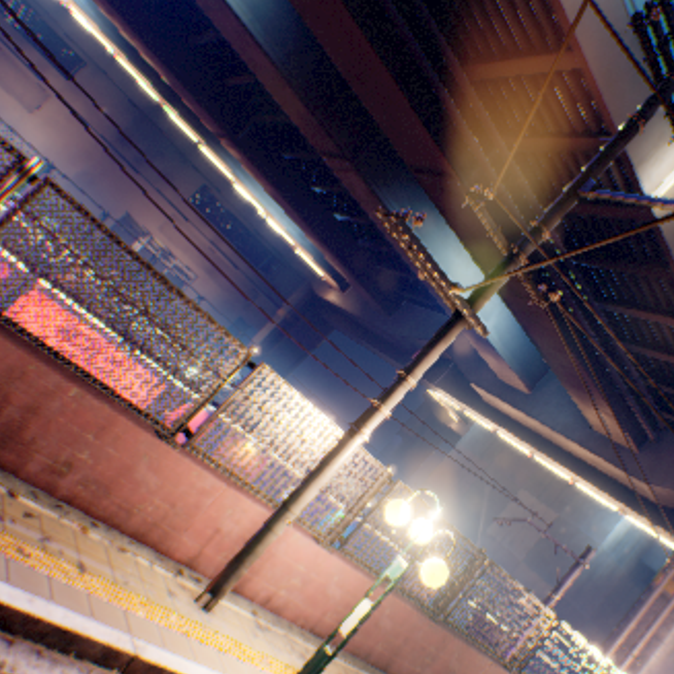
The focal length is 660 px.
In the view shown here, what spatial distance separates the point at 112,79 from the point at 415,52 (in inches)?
1512

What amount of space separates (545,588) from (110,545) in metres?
27.8

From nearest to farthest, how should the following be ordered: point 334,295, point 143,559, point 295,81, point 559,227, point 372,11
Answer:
1. point 143,559
2. point 372,11
3. point 559,227
4. point 295,81
5. point 334,295

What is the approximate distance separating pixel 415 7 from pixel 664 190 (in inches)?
227

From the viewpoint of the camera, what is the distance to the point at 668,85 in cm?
753

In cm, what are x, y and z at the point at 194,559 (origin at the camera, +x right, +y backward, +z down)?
(-150, -749, 247)

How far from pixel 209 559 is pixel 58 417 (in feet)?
7.57

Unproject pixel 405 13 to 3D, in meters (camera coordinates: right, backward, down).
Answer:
(1.39, -12.80, -6.03)

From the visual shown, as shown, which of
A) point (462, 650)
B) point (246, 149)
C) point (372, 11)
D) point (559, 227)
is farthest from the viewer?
point (246, 149)

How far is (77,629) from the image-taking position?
4997 mm

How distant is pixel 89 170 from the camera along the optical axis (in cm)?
4719

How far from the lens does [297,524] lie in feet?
27.4

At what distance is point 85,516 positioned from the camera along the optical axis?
22.4 ft

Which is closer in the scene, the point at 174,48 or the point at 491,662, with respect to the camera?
the point at 491,662

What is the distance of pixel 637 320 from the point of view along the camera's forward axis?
1635cm

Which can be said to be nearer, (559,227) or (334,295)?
(559,227)

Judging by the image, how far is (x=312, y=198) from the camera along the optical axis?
101 feet

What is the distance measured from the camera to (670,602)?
53.5 ft

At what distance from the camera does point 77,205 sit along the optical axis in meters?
6.08

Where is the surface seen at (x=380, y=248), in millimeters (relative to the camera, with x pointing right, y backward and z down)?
(2196, -30437, -3947)

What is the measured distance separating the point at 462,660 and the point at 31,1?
45.8m

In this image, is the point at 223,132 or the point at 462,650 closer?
the point at 462,650

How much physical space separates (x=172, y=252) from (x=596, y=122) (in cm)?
4350
